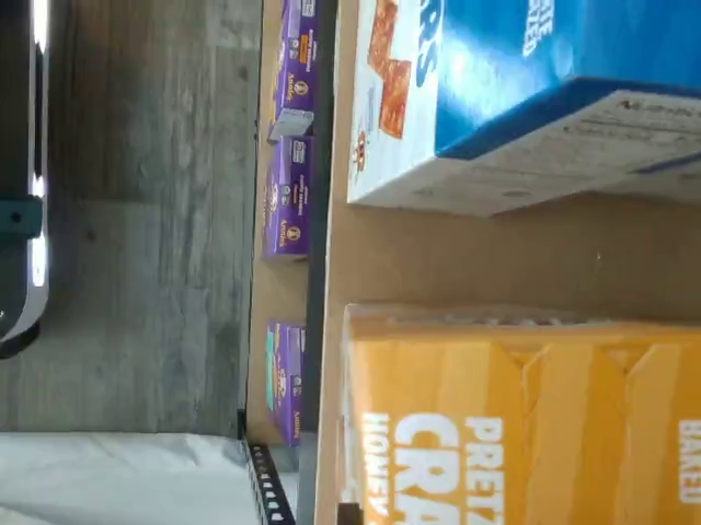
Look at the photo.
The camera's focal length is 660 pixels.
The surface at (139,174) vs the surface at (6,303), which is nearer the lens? the surface at (6,303)
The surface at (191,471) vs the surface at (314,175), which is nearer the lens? the surface at (314,175)
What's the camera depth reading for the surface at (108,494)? 0.941m
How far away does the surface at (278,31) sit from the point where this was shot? 0.983m
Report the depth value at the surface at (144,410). 1.006m
